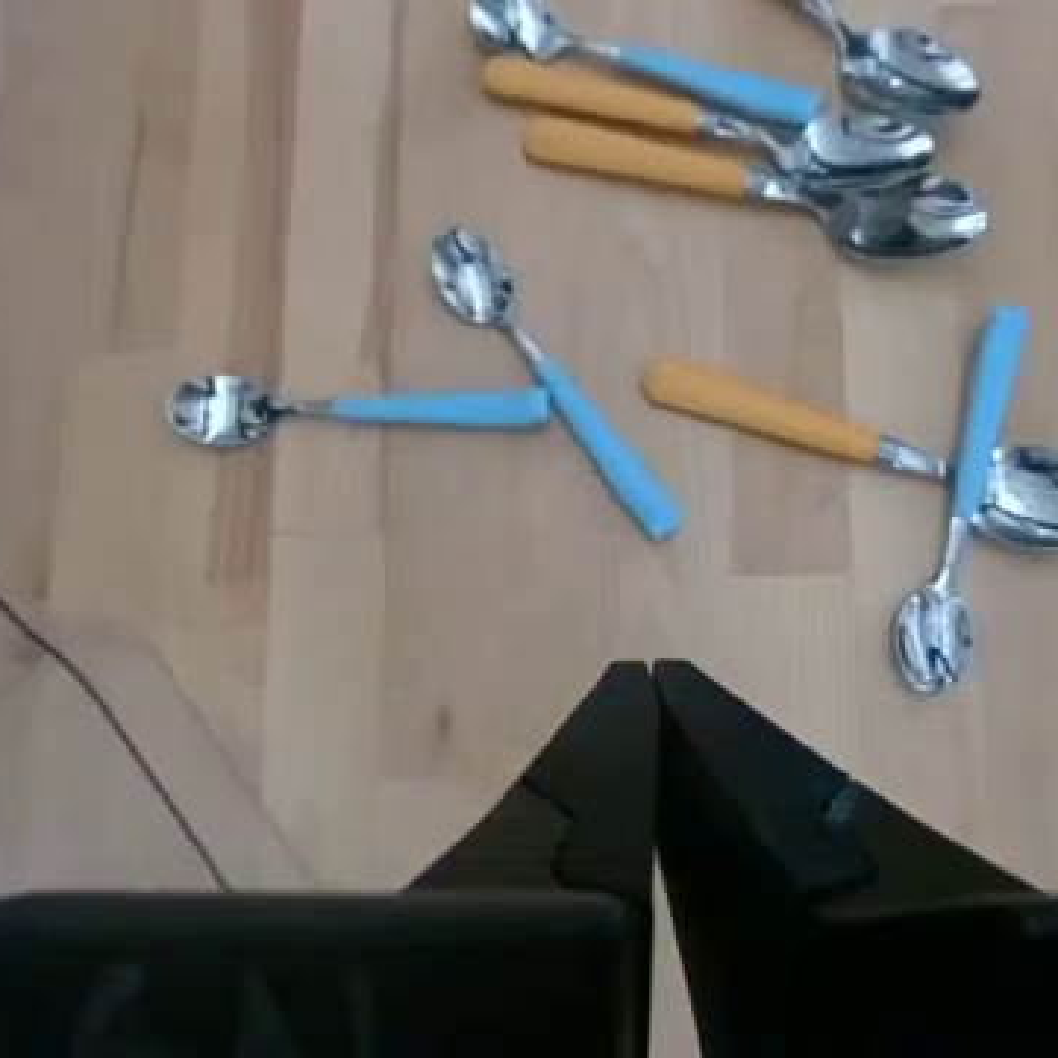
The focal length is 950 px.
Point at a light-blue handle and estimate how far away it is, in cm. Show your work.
Location: (1003, 336)
Edge pixels: (961, 518), (1010, 306)
Size in the image = √((1010 - 961)² + (518 - 306)²) = 218 px
Physical size ≈ 8.9 cm
Depth = focal length · physical size / size in the image = 950 · 8.9 / 218 = 38.8 cm
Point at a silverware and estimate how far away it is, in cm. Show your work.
Location: (474, 280)
Edge pixels: (441, 236), (656, 538)
Size in the image = √((656 - 441)² + (538 - 236)²) = 371 px
Physical size ≈ 15.1 cm
Depth = focal length · physical size / size in the image = 950 · 15.1 / 371 = 38.7 cm
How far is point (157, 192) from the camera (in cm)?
41.7
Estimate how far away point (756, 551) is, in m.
0.38
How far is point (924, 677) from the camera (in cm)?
35.7
